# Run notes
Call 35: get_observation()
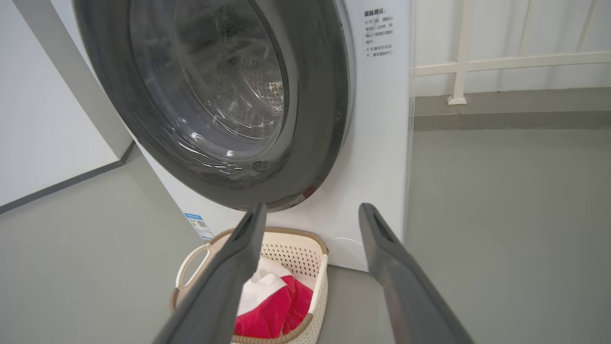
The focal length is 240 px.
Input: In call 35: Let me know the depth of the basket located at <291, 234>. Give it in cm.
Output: Looks like 54.2 cm.
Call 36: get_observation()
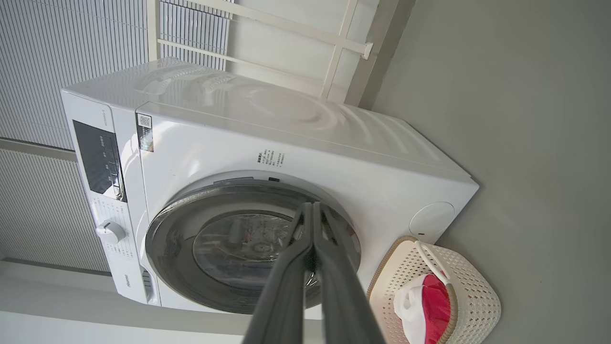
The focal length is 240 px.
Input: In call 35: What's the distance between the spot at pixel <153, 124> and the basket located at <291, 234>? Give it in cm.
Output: Roughly 37.0 cm in a straight line.
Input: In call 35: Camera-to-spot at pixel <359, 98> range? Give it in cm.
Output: That's 31.4 cm.
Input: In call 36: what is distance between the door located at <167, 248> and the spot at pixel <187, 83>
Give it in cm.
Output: About 39.2 cm.
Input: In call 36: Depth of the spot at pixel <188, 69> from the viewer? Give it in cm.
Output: About 67.2 cm.
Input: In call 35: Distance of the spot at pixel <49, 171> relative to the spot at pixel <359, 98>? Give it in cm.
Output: approx 221.1 cm
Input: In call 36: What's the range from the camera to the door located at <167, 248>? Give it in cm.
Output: 51.8 cm.
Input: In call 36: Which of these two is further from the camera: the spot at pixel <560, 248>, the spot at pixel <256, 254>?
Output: I think the spot at pixel <256, 254>.
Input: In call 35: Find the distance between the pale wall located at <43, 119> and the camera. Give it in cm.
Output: I'd estimate 137.3 cm.
